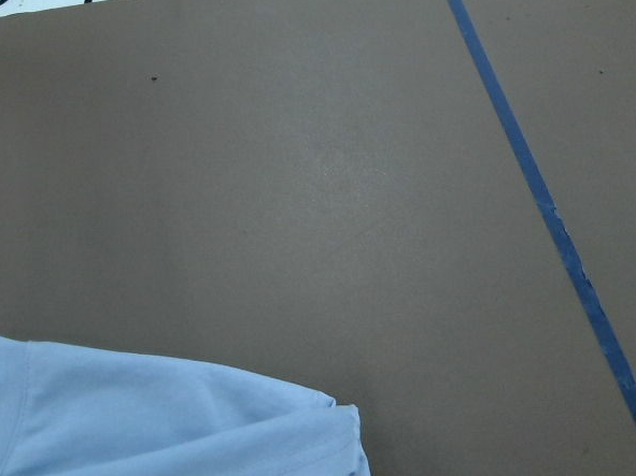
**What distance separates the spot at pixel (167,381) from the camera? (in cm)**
24.8 centimeters

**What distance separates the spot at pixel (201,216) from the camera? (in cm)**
28.7 centimeters

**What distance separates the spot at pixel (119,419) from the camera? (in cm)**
24.0 centimeters

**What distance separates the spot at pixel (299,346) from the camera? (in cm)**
25.8 centimeters

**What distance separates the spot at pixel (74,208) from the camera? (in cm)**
28.7 centimeters

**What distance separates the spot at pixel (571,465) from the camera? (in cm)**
23.8 centimeters

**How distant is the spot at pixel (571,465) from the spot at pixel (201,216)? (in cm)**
22.9 centimeters

